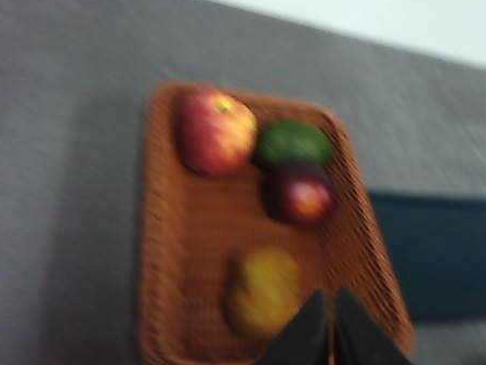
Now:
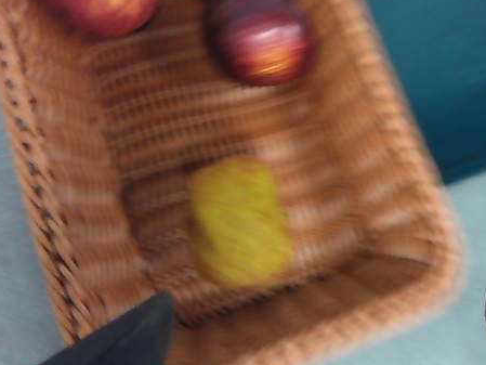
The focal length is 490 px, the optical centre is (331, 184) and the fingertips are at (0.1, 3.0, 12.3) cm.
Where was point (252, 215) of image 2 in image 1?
[281, 278]
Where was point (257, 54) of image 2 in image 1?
[298, 199]
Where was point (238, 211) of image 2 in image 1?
[272, 273]
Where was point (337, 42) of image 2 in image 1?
[348, 203]
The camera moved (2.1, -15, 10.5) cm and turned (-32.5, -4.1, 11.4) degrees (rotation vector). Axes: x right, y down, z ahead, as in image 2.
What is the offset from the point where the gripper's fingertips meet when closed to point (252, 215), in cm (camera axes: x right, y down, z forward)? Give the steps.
In image 1: (281, 278)
Lens distortion: small
Without the rotation = (281, 278) rotated by (32.5, 4.1, -11.4) degrees = (307, -3)
Parallax in y = -3 - 215 = -218 px
Pixels from centre = -3 - 184 = -187 px
Depth = (focal length × move down - pixels from centre × move ahead) / parallax = (490 × (-15) - (-187) × 10.5) / (-218) = (-7350 - (-1963.5)) / (-218) = -5386.5 / (-218) = 24.7 cm
Right of the camera = (x - centre x) × depth / focal length = (252 - 331) × 24.7 / 490 = -4.0 cm
Down from the camera = (y - centre y) × depth / focal length = (215 - 184) × 24.7 / 490 = 1.6 cm
From the fingertips = (right, down, depth) - fingertips = (-4.0, 1.6, 24.7) - (0.1, 3.0, 12.3) = (-4.1, -1.4, 12.4) cm
Between the fingers? no
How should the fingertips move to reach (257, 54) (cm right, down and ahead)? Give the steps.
In image 1: (298, 199)
Lens distortion: small
Without the rotation = (298, 199) rotated by (32.5, 4.1, -11.4) degrees = (304, -101)
Parallax in y = -101 - 54 = -155 px
Pixels from centre = -101 - 184 = -285 px
Depth = (focal length × move down - pixels from centre × move ahead) / parallax = (490 × (-15) - (-285) × 10.5) / (-155) = (-7350 - (-2992.5)) / (-155) = -4357.5 / (-155) = 28.1 cm
Right of the camera = (x - centre x) × depth / focal length = (257 - 331) × 28.1 / 490 = -4.2 cm
Down from the camera = (y - centre y) × depth / focal length = (54 - 184) × 28.1 / 490 = -7.5 cm
From the fingertips = (right, down, depth) - fingertips = (-4.2, -7.5, 28.1) - (0.1, 3.0, 12.3) = (-4.3, -10.5, 15.8) cm
Between the fingers? no
